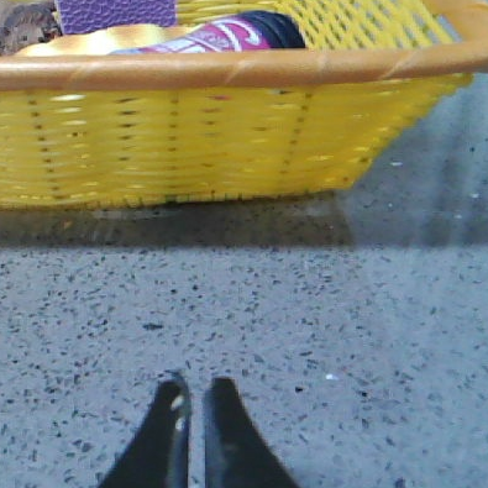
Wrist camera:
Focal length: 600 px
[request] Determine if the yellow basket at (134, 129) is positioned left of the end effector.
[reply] yep
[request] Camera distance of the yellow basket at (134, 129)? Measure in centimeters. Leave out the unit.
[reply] 18
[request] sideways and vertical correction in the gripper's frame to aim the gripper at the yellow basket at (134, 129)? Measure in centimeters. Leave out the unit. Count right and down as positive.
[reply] -2, -4
